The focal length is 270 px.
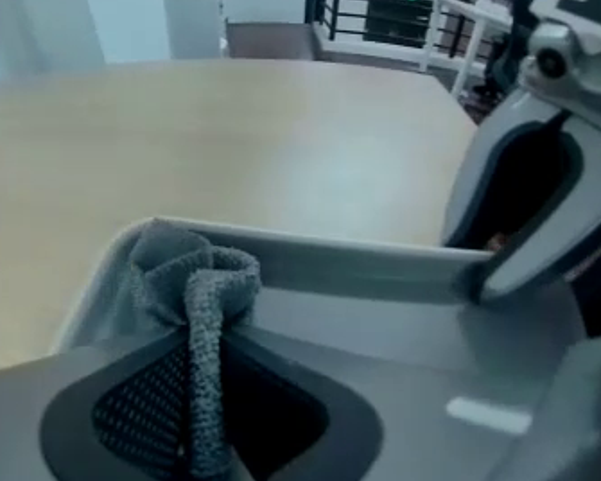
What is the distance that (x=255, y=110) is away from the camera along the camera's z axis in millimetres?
253

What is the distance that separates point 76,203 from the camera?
0.153 metres

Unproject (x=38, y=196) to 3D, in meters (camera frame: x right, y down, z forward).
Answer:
(-0.207, -0.030, 0.147)

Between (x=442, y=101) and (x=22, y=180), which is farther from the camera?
(x=442, y=101)

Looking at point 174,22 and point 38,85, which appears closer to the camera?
point 38,85

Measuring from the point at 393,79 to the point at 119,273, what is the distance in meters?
0.396

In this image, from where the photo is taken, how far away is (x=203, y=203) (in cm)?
17.5

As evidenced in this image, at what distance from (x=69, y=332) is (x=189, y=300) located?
5.6 centimetres

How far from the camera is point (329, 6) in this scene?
2563 millimetres

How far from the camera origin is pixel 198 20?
3.300 ft

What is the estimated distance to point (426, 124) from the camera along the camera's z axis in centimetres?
28.0

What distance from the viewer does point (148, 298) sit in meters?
0.105

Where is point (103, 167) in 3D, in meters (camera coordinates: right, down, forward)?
(-0.161, -0.059, 0.177)

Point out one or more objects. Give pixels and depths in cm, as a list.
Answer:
- grey cloth [200, 282]: 10.6 cm

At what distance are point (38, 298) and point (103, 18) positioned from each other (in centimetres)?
89.6

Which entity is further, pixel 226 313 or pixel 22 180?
pixel 22 180

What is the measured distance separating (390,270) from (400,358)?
0.041 m

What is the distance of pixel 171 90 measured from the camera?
26.5 centimetres
